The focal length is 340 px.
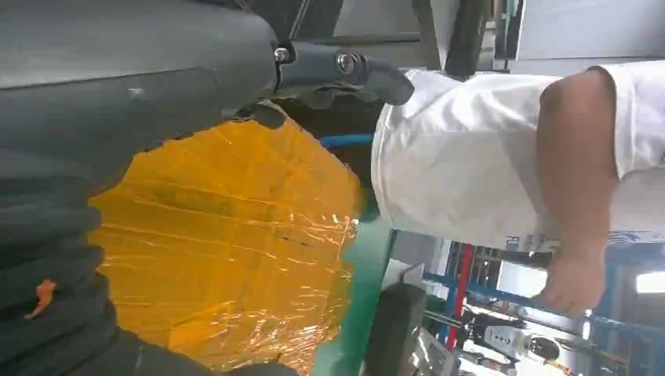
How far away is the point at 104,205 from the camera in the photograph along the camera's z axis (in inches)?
9.54

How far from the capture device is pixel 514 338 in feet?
9.145

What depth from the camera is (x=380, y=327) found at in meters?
0.933
